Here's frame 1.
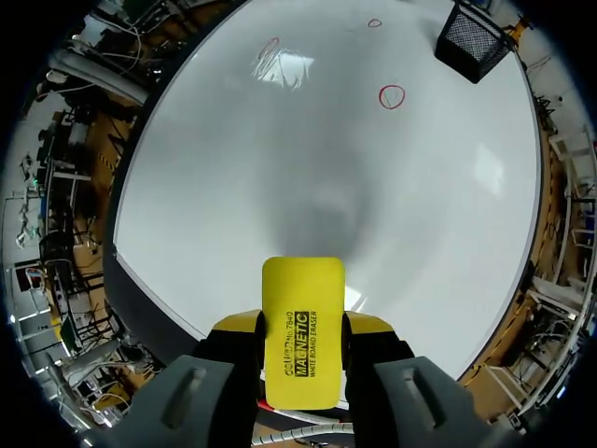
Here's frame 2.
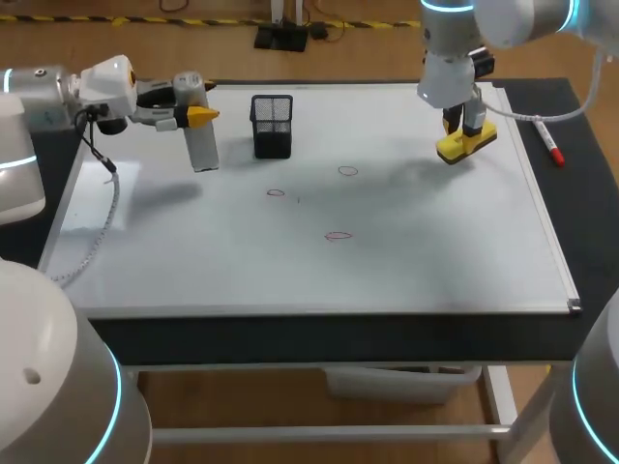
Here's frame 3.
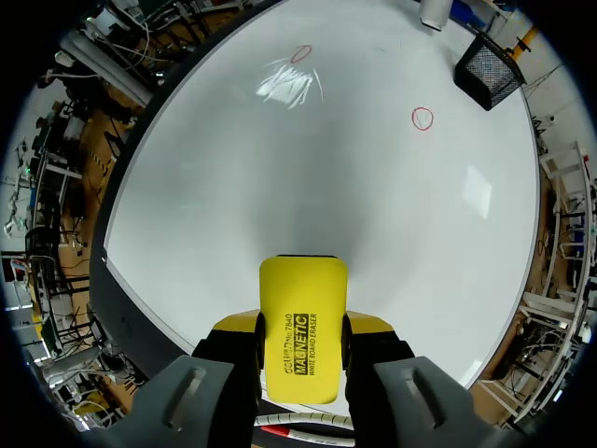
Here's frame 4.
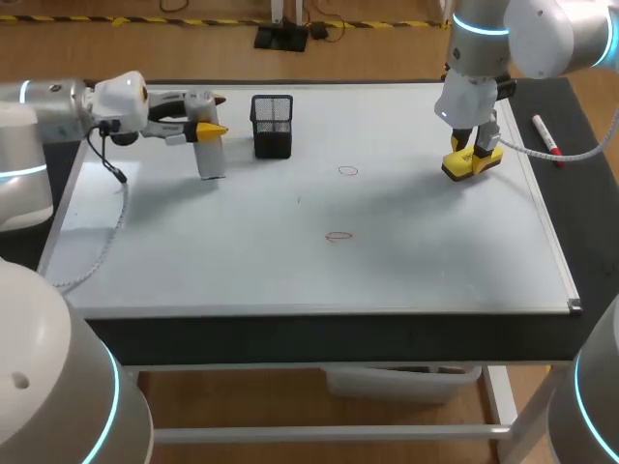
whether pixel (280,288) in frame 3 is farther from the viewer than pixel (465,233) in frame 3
No.

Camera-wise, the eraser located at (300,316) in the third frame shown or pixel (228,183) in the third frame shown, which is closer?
eraser located at (300,316) in the third frame shown

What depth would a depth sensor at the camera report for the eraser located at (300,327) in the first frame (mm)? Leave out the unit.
90

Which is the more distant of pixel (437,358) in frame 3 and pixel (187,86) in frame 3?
pixel (187,86) in frame 3

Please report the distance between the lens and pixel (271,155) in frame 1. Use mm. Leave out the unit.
175

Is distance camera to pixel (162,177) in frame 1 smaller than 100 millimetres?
No.

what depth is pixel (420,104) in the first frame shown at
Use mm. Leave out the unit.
148

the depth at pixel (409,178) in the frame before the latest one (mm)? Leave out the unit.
158

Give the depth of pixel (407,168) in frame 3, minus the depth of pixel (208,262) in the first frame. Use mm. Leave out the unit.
-32

